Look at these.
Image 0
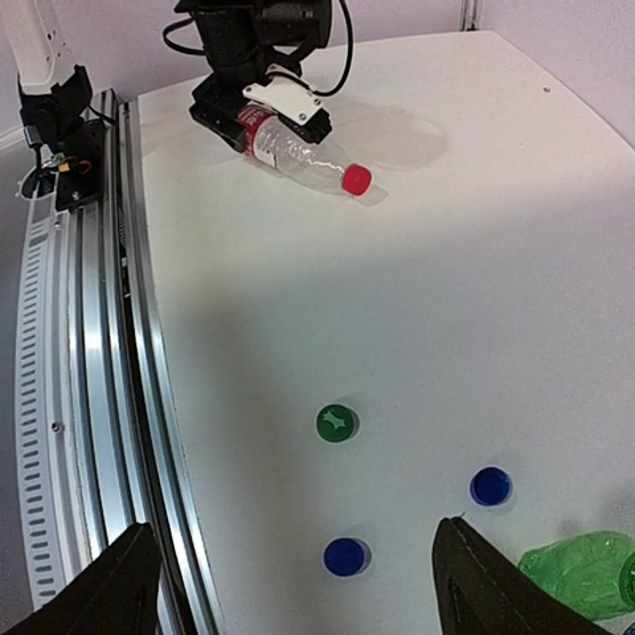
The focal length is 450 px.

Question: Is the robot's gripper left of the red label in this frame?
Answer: no

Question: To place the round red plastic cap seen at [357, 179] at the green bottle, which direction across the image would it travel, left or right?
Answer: right

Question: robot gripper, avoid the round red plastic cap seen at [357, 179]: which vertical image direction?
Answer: down

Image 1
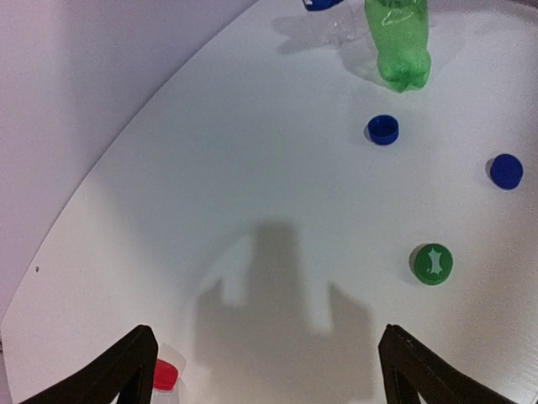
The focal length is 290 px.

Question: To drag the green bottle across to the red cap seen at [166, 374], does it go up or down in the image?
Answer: down

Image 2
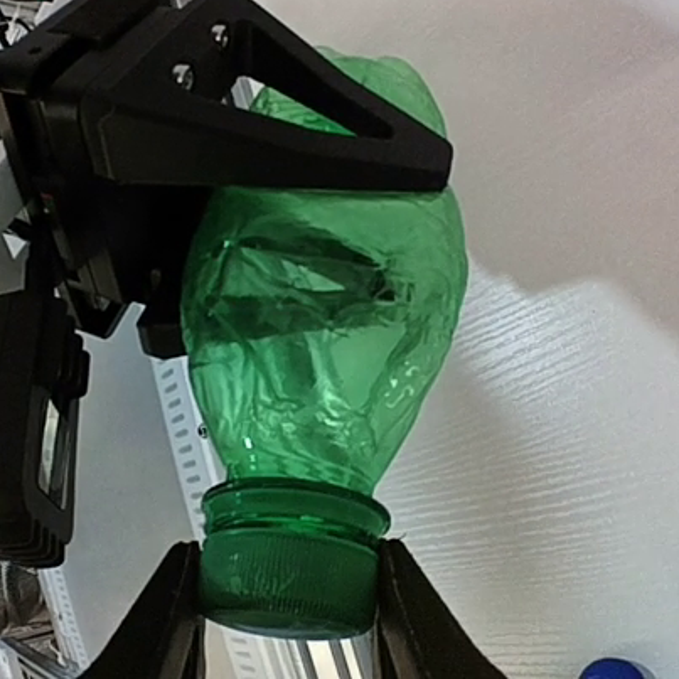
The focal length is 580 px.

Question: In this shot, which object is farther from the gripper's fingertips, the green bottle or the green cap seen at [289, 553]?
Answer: green bottle

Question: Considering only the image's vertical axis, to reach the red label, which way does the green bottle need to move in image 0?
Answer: up

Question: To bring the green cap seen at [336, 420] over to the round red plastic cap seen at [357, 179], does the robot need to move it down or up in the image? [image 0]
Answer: up

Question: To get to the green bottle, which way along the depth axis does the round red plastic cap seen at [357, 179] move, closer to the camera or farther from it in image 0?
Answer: closer

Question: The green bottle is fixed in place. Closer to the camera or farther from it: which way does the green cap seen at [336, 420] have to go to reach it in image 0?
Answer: closer

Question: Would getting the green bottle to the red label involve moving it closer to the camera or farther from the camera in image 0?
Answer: farther

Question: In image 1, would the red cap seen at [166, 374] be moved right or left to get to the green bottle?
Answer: right

